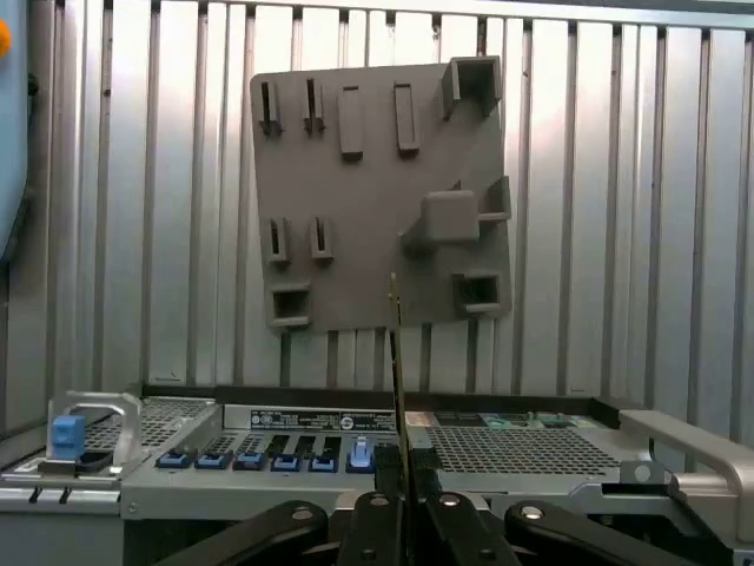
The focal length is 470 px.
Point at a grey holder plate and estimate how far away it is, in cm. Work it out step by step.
Pixel: (362, 150)
Endpoints: (259, 205), (507, 186)
Apparent size = √((507 − 259)² + (205 − 186)²) = 249 px
Actual size ≈ 20.0 cm
Depth = focal length × actual size ÷ apparent size = 470 × 20.0 ÷ 249 = 37.8 cm
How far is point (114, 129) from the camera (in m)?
0.39
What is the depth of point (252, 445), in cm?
33.1
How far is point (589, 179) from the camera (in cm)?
40.3
